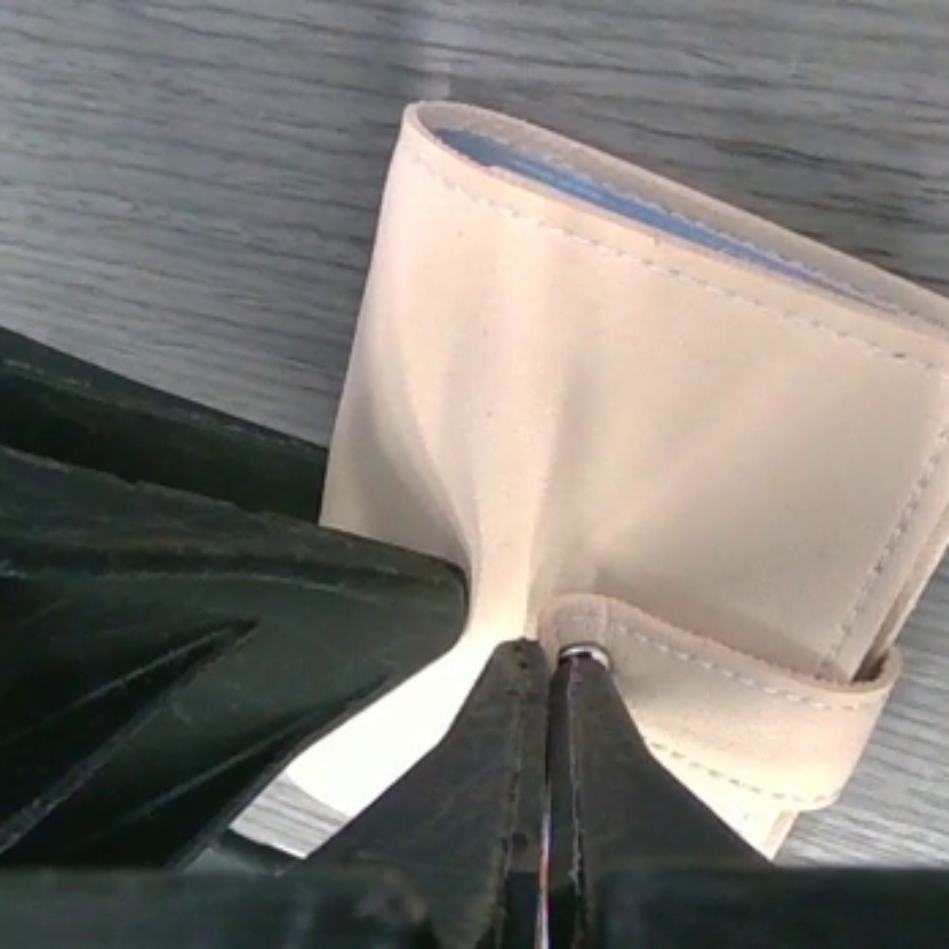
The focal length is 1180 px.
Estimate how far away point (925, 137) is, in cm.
12.6
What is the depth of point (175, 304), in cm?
17.5
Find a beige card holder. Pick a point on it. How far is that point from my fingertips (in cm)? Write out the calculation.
Where the fingertips would meet: at (552, 683), depth ≈ 14.9 cm
Beige card holder: at (677, 421), depth ≈ 13.0 cm
Ahead = object depth − fingertip depth = 13.0 − 14.9 = -1.9 cm
Right of the fingertips ≈ 1.4 cm
Down from the fingertips ≈ -3.1 cm
Distance = √(ahead² + right² + down²) = √((-1.9)² + 1.4² + (-3.1)²) = 3.9 cm
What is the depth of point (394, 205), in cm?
13.3
